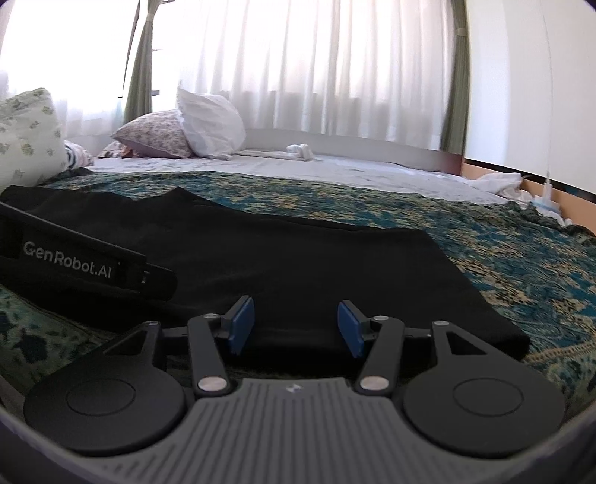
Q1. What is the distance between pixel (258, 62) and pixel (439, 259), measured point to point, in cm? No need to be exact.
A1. Just about 182 cm.

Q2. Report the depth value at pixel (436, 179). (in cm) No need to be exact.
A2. Its depth is about 112 cm.

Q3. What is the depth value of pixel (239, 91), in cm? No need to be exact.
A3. It's 166 cm away.

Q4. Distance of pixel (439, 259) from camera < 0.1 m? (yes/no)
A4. No

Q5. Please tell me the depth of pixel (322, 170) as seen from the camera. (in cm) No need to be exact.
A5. It's 99 cm away.

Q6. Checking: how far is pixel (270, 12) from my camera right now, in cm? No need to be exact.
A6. Roughly 143 cm from the viewpoint.

